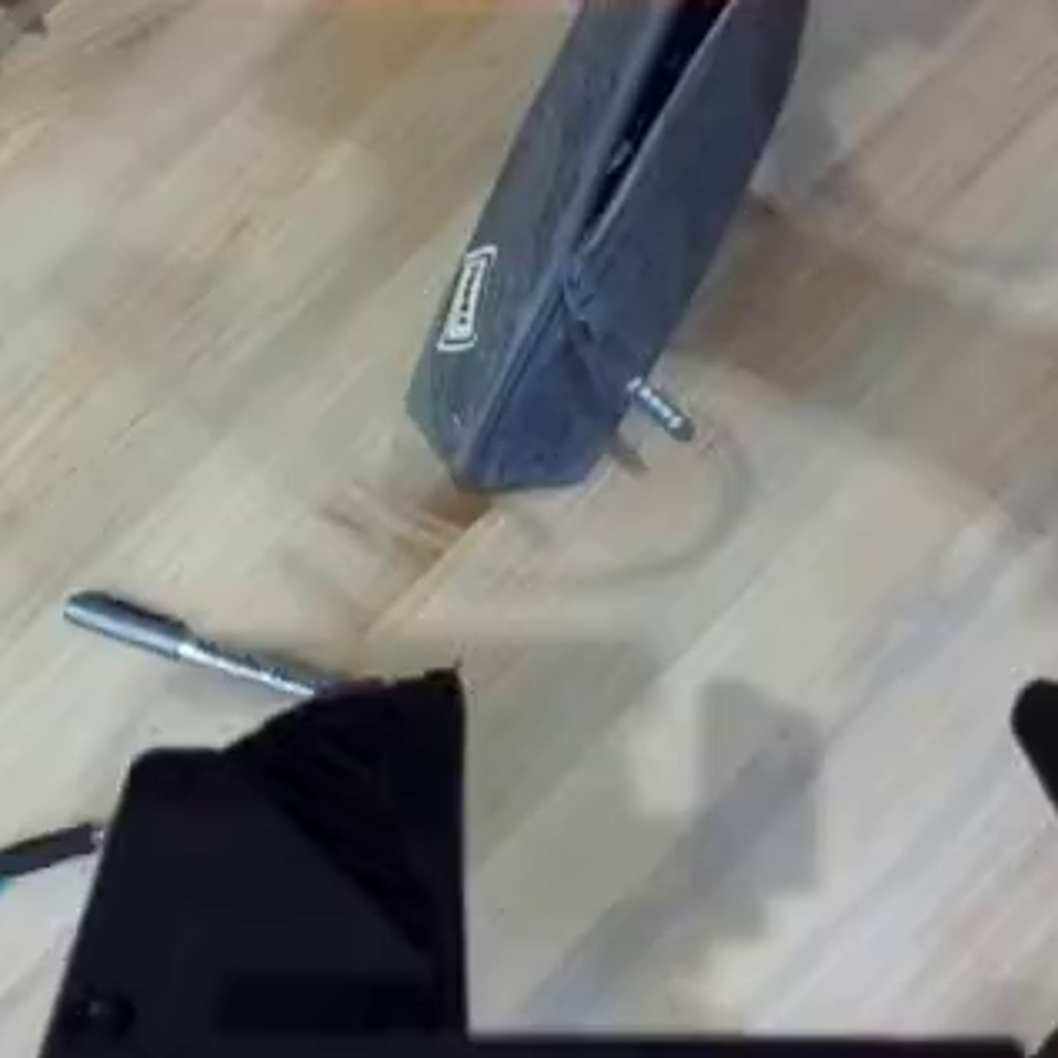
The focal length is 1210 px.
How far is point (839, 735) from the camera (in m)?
0.461
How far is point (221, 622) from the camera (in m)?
0.456
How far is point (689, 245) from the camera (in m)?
0.433
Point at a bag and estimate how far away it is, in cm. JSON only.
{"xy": [665, 85], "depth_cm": 38.5}
